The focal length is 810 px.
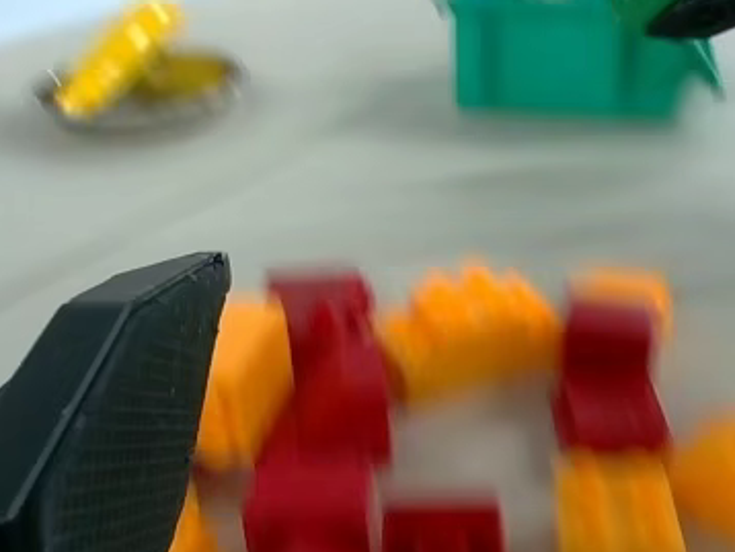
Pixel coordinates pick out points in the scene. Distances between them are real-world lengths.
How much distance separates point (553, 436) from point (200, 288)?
0.623ft

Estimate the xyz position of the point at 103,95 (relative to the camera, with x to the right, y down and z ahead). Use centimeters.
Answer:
(-16.8, -11.6, 52.9)

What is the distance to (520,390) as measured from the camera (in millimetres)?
280

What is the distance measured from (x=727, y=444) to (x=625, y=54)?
1.061ft

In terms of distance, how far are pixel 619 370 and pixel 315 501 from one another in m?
0.112

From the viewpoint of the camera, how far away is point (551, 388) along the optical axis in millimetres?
278

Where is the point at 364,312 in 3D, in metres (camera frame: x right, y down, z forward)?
(-0.001, 0.013, 0.299)

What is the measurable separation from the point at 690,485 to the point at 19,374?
198mm

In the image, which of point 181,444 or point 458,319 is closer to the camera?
point 181,444

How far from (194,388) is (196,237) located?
1.033 feet

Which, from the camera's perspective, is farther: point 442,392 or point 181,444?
point 442,392

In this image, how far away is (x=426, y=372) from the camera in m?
0.272

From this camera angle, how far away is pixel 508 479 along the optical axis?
245 mm

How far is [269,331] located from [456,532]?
9.3cm

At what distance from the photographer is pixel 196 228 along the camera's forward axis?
40.8cm

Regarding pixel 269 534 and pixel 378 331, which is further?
pixel 378 331

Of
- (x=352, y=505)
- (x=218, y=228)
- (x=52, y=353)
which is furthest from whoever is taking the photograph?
(x=218, y=228)

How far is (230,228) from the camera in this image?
0.406 m

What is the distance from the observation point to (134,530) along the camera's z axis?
0.249 ft

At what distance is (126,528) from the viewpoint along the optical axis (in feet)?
0.243

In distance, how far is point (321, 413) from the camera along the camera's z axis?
25.0 cm

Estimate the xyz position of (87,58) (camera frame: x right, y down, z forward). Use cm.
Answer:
(-18.0, -14.1, 53.3)

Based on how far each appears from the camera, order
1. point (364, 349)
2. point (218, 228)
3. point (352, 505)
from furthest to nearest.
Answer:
point (218, 228), point (364, 349), point (352, 505)
